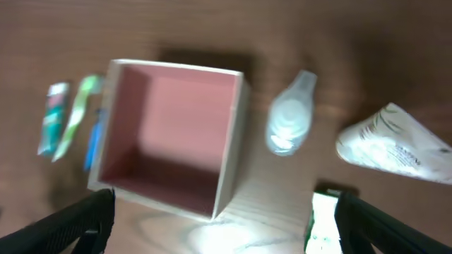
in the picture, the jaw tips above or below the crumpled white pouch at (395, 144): below
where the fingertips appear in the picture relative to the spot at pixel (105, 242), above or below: above
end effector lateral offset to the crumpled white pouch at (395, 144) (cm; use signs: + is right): 12.5
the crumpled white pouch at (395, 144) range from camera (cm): 16.6
